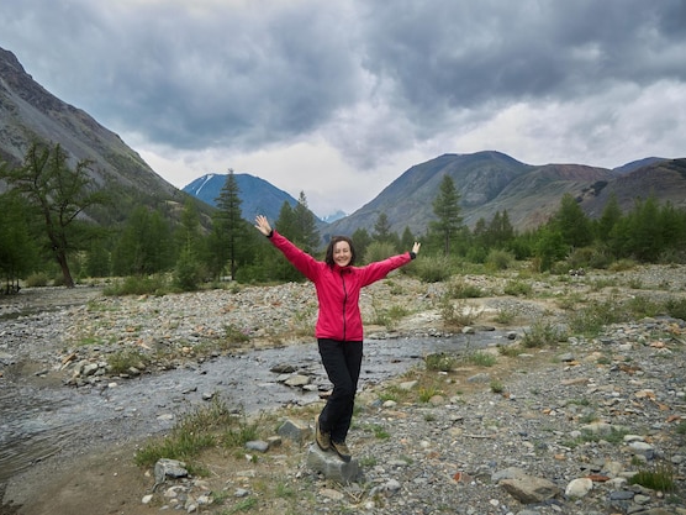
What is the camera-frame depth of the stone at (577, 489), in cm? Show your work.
Edge pixels: (565, 487), (592, 487)
Physical span parallel to the image plane: about 26.1 cm
Span in pixels = 592 - 565 = 27 px
Focal length: about 420 px
Depth = focal length * physical span / span in pixels = 420 * 26.1 / 27 = 406.0 cm
